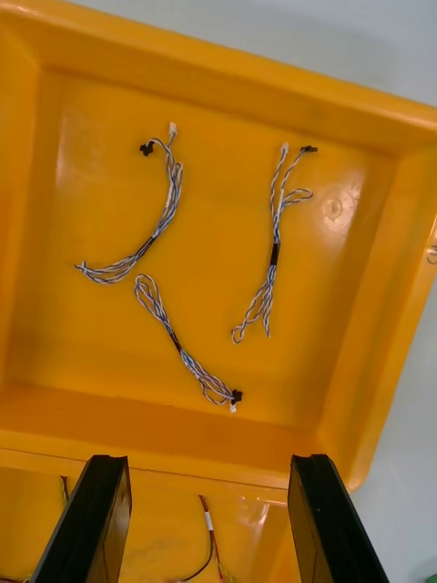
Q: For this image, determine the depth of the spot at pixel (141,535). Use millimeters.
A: 366 millimeters
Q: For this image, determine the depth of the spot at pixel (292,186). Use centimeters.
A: 30.6 centimeters
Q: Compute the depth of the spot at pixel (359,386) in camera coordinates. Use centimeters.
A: 30.6 centimeters
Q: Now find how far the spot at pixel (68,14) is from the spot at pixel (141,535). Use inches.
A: 17.6 inches
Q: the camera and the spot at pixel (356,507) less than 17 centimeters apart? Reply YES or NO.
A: NO
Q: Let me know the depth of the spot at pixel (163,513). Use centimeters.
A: 36.3 centimeters
